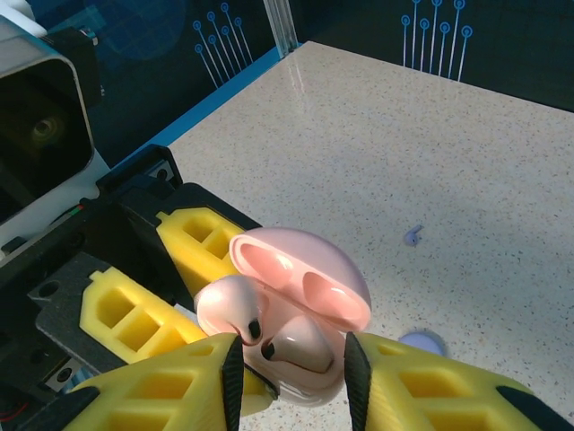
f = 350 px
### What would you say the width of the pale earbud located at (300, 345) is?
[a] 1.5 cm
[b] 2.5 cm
[a] 1.5 cm

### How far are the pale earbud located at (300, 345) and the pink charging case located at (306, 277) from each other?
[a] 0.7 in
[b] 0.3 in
[a] 0.7 in

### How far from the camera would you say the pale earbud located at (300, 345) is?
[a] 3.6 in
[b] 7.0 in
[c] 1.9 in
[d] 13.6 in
[a] 3.6 in

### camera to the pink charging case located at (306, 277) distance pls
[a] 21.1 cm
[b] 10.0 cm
[b] 10.0 cm

